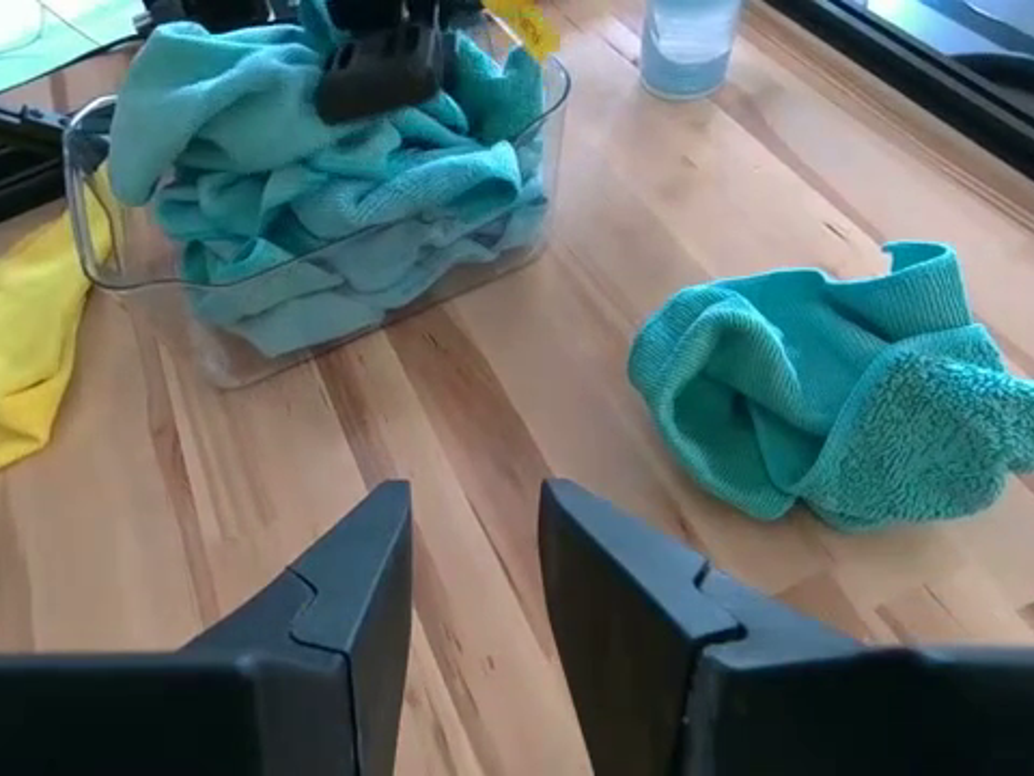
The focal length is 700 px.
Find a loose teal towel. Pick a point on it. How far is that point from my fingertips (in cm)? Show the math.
Where the fingertips would meet: pixel (483, 508), depth: about 10.9 cm
Loose teal towel: pixel (836, 410), depth: about 28.2 cm
Forward = object depth - fingertip depth = 28.2 - 10.9 = 17.3 cm
Right of the fingertips: about 16.1 cm
Down from the fingertips: about -1.0 cm
Straight-line distance = sqrt(forward^2 + right^2 + down^2) = sqrt(17.3^2 + 16.1^2 + (-1.0)^2) = 23.7 cm
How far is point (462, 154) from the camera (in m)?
0.331
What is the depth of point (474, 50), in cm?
34.6
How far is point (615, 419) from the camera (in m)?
0.358
